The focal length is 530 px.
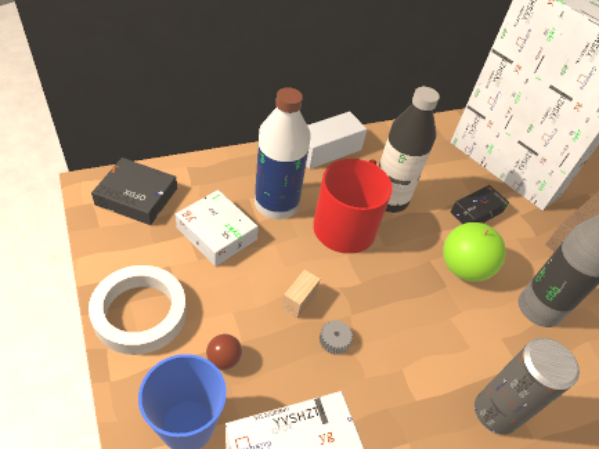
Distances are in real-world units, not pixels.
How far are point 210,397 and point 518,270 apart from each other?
45.4 cm

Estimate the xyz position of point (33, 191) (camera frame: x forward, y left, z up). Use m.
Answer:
(1.720, 0.852, 0.105)

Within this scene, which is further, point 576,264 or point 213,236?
point 213,236

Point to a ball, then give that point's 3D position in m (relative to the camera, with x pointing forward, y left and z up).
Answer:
(224,351), at (0.567, 0.080, -0.137)

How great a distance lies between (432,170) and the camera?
846mm

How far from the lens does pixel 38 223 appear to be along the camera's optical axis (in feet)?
5.385

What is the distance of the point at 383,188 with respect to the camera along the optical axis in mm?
706

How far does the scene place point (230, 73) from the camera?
1041mm

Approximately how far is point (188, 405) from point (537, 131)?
23.44 inches

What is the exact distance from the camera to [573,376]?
19.15 inches

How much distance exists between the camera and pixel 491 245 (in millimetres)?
665

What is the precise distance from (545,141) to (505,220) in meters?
0.123

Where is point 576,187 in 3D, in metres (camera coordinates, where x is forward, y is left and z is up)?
(0.860, -0.444, 0.059)

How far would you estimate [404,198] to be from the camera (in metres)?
0.758

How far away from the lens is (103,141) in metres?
1.053

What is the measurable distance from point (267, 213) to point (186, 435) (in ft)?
1.144
